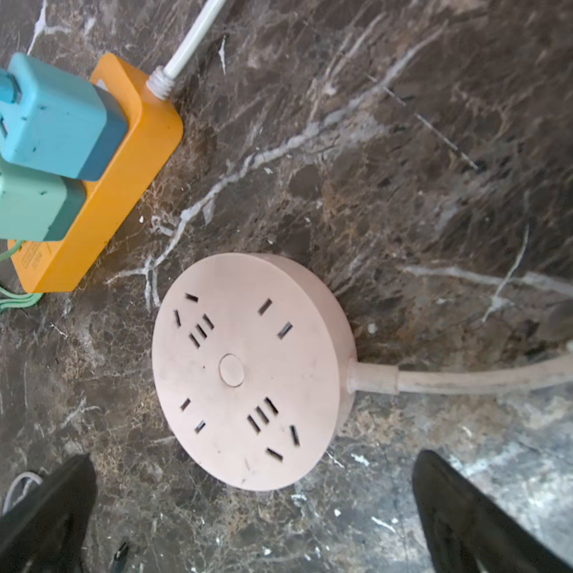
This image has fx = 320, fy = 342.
(1) A caption banner slides in from one edge of the photo. From which edge, bottom or top, must it come to cover the green plug @ (19,209) before the blue plug @ (54,119)?
Solution: Bottom.
(2) If this picture were rotated 180 degrees, would the green plug @ (19,209) end up to the right or left of the round socket @ (248,368)?
Solution: Right.
(3) Which word, left or right, makes 'the green plug @ (19,209) is not to the ___ of the gripper' true from the camera's view?
Solution: Right.
(4) Suppose the arm on whichever side of the frame is closer handles the blue plug @ (54,119). Is that the right-side arm?
Solution: No.
(5) If a strip of tape covers one side edge of the picture far enough to hide the blue plug @ (54,119) but not the round socket @ (248,368), which edge is it on: left or right?
Solution: Left.
(6) In top-left-origin pixel coordinates, is the y of the blue plug @ (54,119) minus the y of the green plug @ (19,209) negative or positive?
Solution: Negative.
